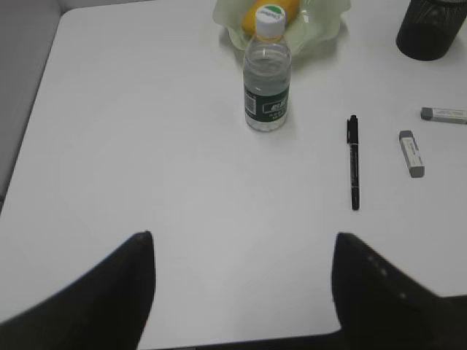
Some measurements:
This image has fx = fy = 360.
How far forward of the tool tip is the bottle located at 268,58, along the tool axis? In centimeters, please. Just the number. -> 32.3
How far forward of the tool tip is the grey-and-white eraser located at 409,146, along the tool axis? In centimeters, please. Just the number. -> 34.3
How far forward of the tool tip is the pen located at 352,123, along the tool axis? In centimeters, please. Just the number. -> 37.9
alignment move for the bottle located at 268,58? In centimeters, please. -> right 3.4, up 3.9
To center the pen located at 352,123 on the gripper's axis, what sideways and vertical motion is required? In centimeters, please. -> right 15.7, down 5.2
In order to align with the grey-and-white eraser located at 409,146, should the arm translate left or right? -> right
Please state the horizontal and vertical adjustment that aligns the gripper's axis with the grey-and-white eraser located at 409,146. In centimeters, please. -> right 22.1, down 7.2
